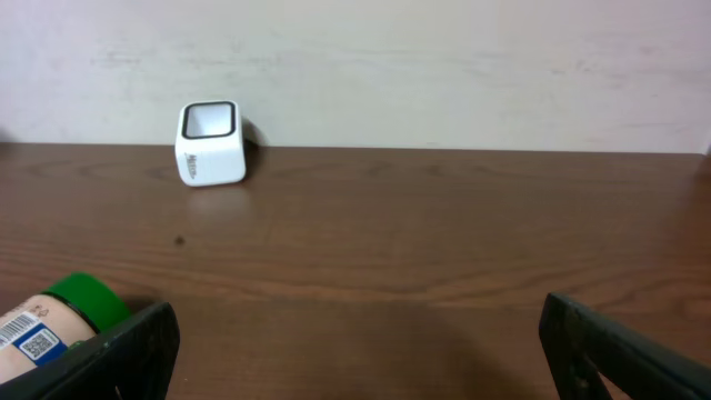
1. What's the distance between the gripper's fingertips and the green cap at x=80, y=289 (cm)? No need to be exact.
24 centimeters
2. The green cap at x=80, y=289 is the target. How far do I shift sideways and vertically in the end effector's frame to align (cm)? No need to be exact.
19 centimeters to the left and 9 centimeters down
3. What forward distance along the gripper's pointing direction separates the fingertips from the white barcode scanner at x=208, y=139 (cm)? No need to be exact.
39 centimeters
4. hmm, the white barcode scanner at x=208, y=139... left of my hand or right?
Left
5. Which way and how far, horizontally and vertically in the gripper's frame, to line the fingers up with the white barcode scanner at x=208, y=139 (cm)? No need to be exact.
19 centimeters to the left and 5 centimeters down
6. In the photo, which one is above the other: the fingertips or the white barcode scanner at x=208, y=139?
The white barcode scanner at x=208, y=139
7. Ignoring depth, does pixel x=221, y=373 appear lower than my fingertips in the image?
Yes
